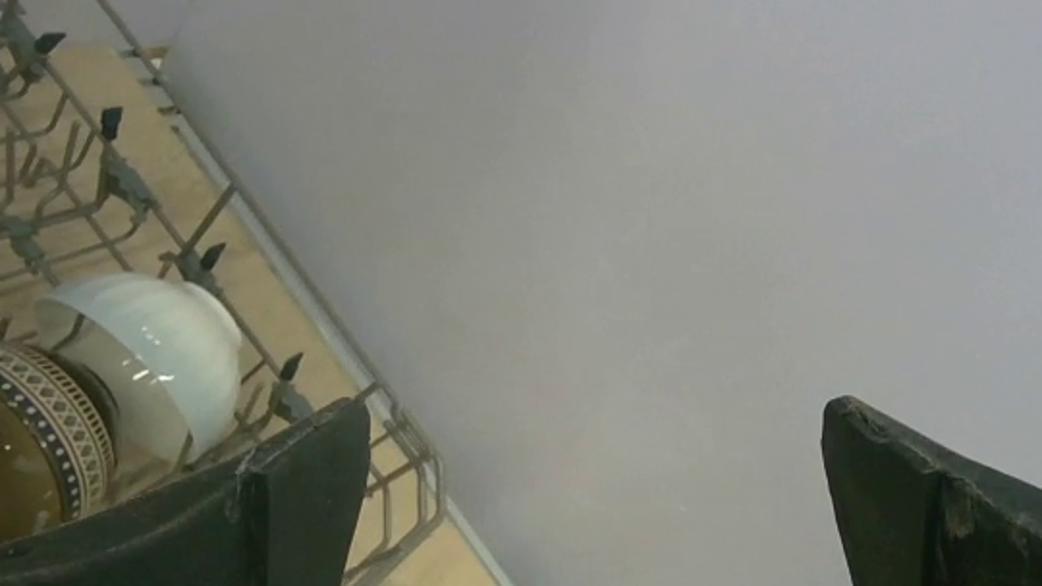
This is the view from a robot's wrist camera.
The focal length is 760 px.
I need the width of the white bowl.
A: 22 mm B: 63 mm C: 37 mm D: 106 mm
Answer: D
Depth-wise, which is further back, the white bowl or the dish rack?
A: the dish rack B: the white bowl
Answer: A
